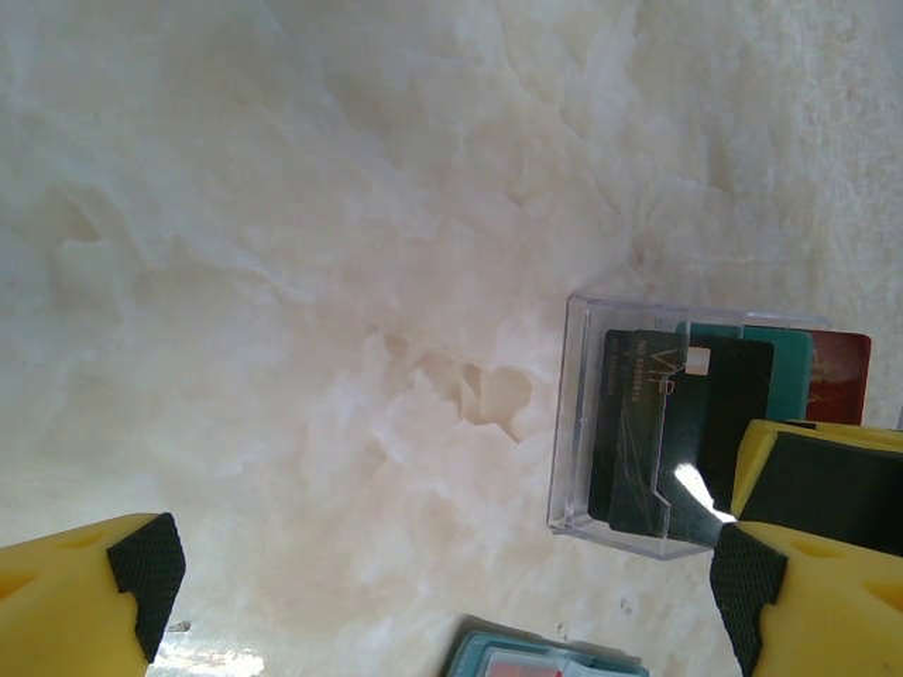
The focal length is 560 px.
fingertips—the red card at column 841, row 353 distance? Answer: roughly 9.2 inches
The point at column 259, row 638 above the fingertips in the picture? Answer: no
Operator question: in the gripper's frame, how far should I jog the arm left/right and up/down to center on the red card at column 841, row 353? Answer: 6.9 inches to the right and 1.5 inches down
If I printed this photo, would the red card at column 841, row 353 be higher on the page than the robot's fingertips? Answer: yes
